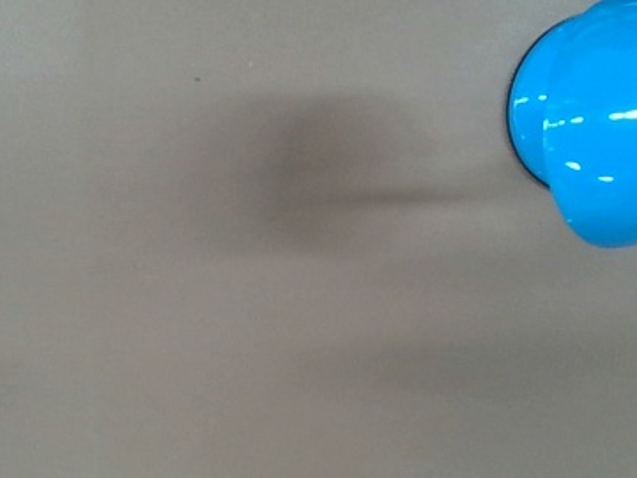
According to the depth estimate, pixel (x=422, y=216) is 567 mm from the camera.
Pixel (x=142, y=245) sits 534 mm from the camera.
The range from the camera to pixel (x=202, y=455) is 576 mm.
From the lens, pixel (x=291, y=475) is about 592 mm away.
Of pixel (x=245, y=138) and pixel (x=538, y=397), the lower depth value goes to pixel (x=245, y=138).
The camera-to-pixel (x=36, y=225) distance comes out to 518 mm.
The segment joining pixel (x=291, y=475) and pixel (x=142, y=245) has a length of 240 mm.
